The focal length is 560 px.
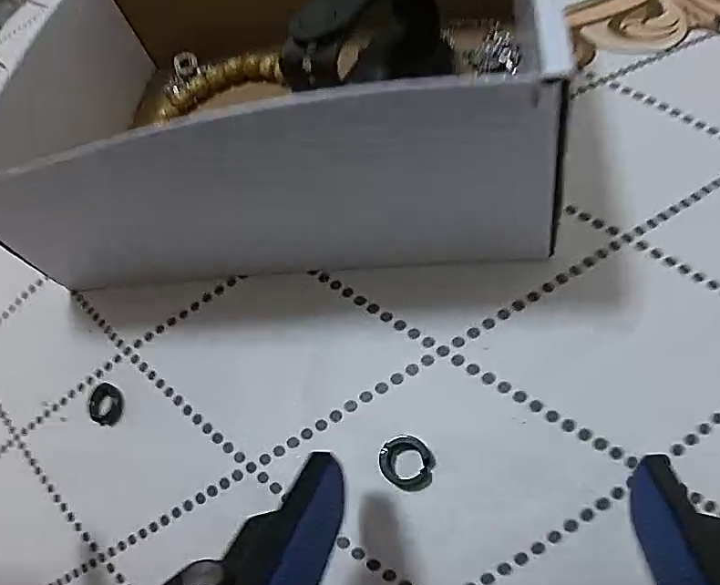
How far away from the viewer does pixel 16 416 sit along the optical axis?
187mm

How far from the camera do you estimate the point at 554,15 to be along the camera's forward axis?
0.101 metres

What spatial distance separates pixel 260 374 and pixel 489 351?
0.067 meters

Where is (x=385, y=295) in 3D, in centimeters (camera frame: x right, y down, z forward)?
(0.8, 0.1, 16.4)

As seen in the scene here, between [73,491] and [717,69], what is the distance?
27.8 cm

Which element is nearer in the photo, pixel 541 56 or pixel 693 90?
pixel 541 56

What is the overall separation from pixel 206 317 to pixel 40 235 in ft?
0.209

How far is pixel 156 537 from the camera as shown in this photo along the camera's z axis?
152 mm

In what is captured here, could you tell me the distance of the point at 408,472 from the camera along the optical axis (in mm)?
140

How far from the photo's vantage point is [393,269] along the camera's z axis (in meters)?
0.167

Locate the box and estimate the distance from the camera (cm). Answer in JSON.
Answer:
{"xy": [309, 193], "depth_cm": 13.6}

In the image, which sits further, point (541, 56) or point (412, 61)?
point (412, 61)

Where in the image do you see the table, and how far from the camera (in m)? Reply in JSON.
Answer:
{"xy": [719, 339], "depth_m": 0.131}

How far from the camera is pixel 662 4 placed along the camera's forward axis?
0.193m

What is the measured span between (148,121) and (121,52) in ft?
0.117

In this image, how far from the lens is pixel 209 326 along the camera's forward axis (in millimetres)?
177

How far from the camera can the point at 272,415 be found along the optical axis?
0.158 m

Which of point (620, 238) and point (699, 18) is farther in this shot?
point (699, 18)

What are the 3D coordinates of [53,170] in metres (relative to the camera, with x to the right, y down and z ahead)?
(-0.081, -0.031, 0.129)
